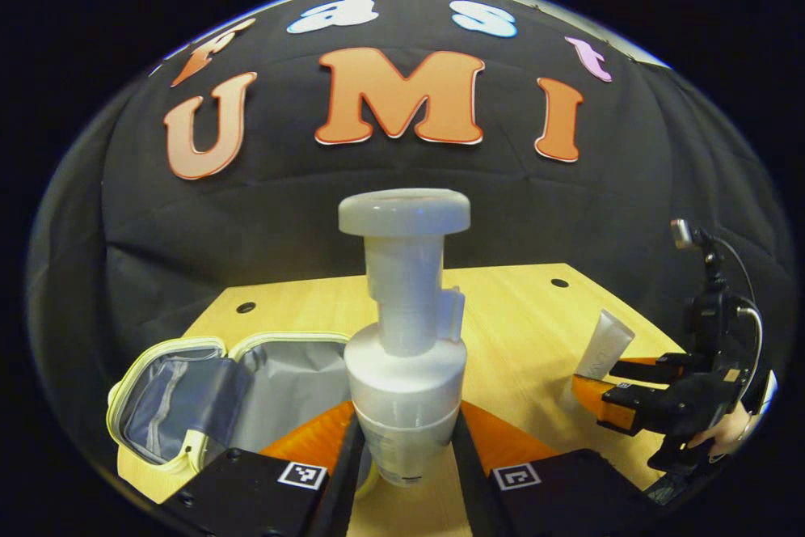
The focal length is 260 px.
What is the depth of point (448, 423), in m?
0.102
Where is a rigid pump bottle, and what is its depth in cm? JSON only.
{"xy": [404, 353], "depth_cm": 8.9}
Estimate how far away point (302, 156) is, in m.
0.467
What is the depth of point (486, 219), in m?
0.644
